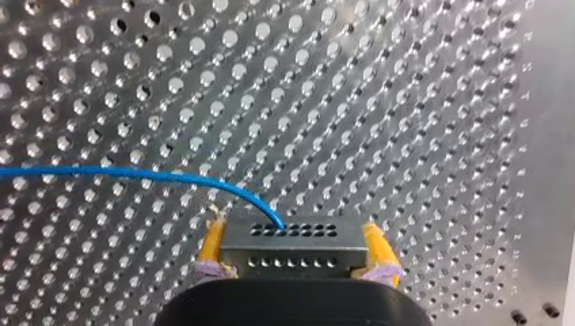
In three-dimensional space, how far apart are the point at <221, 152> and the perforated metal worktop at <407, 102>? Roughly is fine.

Roughly 13 cm in a straight line.

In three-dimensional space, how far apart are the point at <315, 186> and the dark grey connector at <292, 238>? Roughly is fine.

Roughly 17 cm in a straight line.

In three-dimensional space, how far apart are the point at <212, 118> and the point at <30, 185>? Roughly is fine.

Roughly 13 cm in a straight line.

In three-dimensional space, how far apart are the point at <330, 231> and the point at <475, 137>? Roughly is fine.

Roughly 20 cm in a straight line.

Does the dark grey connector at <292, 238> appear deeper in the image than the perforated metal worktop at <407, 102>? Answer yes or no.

no

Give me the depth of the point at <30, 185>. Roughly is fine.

Around 27 cm.

